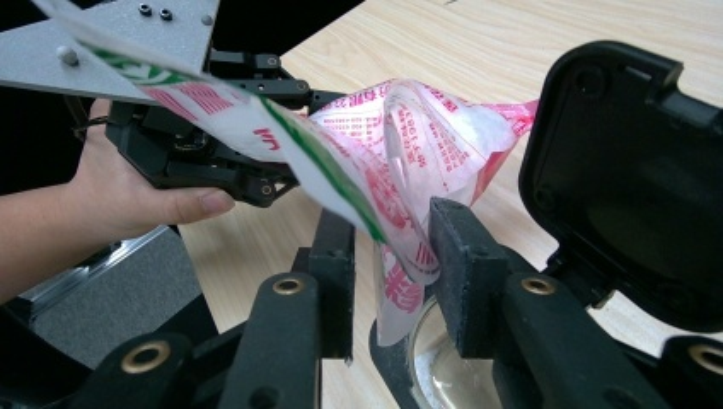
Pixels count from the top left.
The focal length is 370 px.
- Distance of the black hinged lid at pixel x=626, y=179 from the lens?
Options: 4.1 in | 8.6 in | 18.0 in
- 4.1 in
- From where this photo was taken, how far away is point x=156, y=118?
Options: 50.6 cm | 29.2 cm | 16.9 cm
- 16.9 cm
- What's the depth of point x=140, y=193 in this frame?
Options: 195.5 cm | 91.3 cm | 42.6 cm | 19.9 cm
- 19.9 cm
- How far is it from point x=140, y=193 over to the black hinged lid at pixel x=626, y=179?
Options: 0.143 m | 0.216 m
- 0.216 m
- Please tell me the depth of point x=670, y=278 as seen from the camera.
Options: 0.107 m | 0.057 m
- 0.107 m
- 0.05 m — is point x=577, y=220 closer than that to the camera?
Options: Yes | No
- No
